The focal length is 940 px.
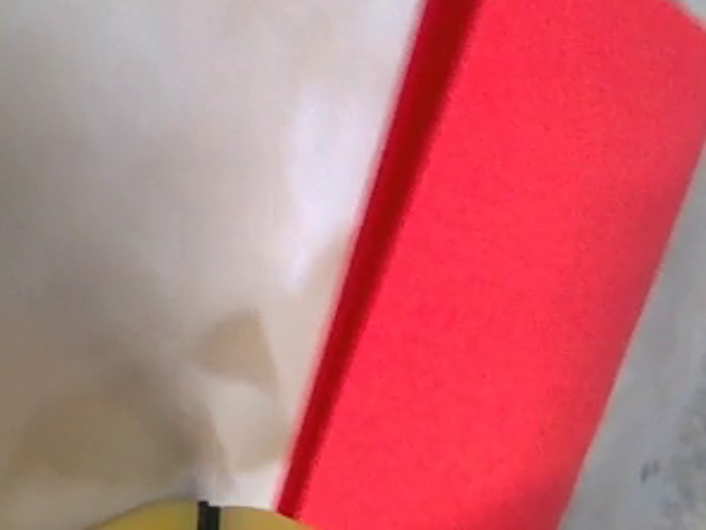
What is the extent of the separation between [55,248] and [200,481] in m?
0.035

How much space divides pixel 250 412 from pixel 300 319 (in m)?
0.011

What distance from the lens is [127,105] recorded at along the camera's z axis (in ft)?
0.231

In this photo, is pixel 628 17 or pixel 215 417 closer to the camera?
pixel 215 417

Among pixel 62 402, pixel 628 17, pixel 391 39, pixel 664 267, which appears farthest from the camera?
pixel 664 267

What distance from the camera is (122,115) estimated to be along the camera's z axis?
0.071m

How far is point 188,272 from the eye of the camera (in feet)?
0.271

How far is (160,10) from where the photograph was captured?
2.76 inches

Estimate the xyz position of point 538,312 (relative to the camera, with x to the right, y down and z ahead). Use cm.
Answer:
(2.7, 0.7, 14.7)

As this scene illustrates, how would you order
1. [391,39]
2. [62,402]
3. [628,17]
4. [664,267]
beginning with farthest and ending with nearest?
1. [664,267]
2. [628,17]
3. [391,39]
4. [62,402]

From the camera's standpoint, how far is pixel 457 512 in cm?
14.9

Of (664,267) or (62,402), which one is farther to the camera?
(664,267)

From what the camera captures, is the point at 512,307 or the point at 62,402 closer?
the point at 62,402

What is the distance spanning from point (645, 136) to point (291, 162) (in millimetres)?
87

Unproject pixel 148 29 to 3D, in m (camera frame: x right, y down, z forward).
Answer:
(-0.016, -0.018, 0.070)

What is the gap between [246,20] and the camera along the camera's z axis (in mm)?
78

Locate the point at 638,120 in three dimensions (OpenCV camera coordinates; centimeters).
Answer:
(4.4, -2.3, 15.3)

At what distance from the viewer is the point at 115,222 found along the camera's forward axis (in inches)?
2.89

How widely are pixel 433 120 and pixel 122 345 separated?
47 millimetres

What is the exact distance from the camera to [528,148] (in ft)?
0.415

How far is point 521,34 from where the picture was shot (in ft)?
0.377

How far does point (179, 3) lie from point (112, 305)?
25 mm

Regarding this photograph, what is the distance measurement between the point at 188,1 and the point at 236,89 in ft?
0.033
